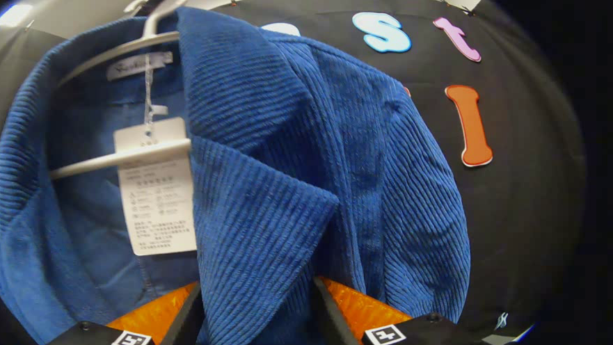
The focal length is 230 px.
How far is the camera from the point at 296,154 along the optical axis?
0.369 ft

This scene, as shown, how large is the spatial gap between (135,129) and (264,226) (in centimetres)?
11.5

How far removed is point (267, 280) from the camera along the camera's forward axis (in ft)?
0.277

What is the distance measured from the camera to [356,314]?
0.083 meters

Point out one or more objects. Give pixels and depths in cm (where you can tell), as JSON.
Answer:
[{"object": "white paper tag", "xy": [157, 204], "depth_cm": 11.4}, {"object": "white plastic hanger", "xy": [119, 158]}]

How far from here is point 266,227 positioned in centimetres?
8.7

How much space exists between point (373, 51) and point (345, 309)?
96.0 centimetres

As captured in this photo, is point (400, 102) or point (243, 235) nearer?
point (243, 235)

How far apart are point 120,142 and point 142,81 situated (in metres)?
0.056

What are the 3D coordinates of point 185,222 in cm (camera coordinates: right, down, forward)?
(-7.3, 3.5, 11.9)

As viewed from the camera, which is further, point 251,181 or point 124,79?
point 124,79

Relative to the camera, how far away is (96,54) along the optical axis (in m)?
0.092

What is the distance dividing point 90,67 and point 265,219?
0.192 metres

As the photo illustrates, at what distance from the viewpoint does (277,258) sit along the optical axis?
0.087 metres

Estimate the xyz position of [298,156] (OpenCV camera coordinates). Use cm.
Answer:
(-0.4, -0.9, 11.3)

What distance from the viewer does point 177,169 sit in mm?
119

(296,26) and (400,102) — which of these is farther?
(296,26)

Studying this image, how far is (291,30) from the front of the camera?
797 millimetres
